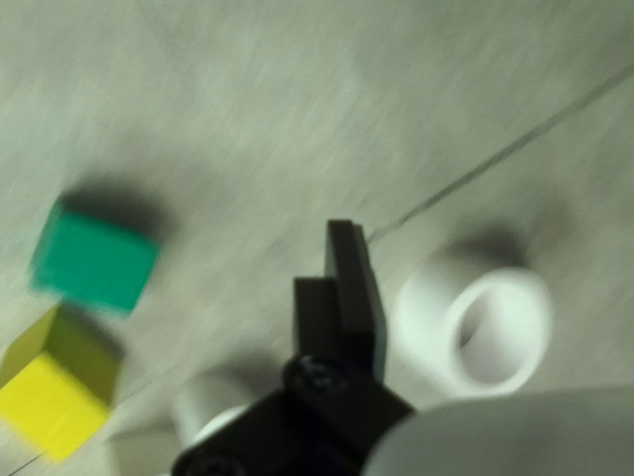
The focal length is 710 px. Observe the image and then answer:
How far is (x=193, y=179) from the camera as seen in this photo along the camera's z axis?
307 mm

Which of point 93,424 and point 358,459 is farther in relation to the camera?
point 93,424

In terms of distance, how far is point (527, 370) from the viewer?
353mm

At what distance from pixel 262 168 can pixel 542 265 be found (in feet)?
0.558

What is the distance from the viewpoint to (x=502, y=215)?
14.70 inches

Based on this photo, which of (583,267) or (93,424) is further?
(583,267)

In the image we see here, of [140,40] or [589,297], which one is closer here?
[140,40]

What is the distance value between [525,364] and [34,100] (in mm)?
255

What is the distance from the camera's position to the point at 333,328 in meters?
0.125

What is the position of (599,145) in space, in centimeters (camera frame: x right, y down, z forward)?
(15.0, -4.9, 38.6)

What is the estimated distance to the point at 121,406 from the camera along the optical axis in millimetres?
319

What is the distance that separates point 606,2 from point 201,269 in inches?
9.58

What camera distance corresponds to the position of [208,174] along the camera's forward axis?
309mm

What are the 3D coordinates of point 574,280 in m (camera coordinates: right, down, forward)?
(0.142, 0.024, 0.403)

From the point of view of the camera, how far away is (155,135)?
0.971 feet

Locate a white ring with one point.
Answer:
(415, 327)

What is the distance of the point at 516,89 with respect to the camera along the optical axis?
0.358 metres

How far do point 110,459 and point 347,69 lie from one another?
0.203 m
